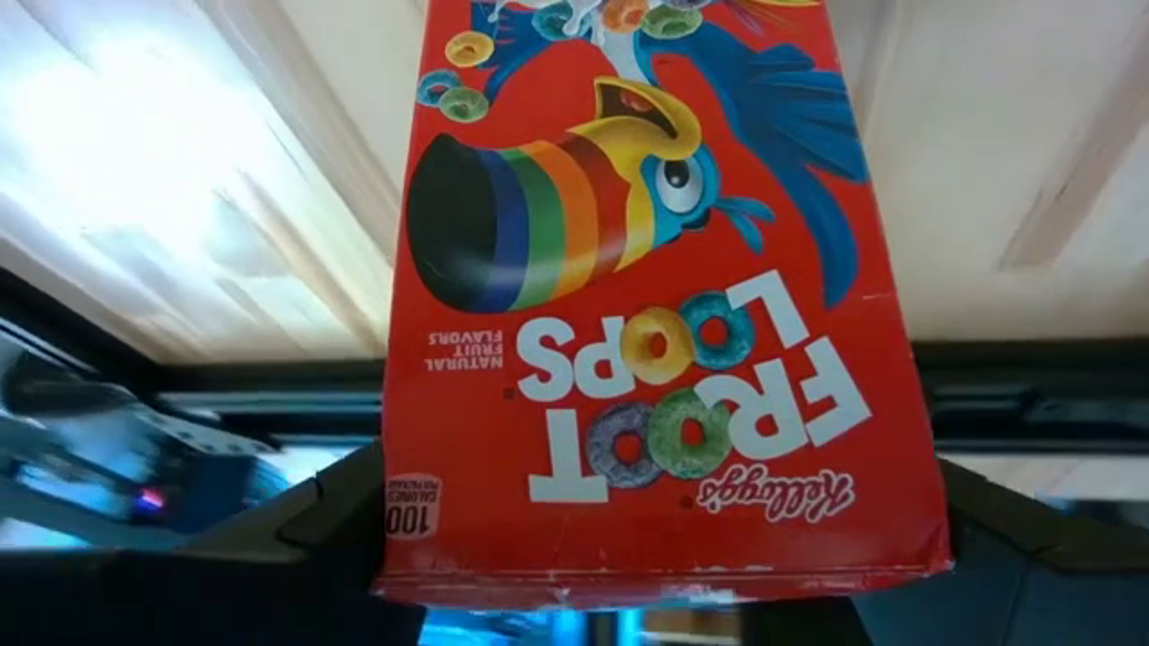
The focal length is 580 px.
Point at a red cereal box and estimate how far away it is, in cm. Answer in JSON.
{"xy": [656, 429], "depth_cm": 7.1}
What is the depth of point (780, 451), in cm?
6.9
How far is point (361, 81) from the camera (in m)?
0.158
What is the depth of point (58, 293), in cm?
26.9
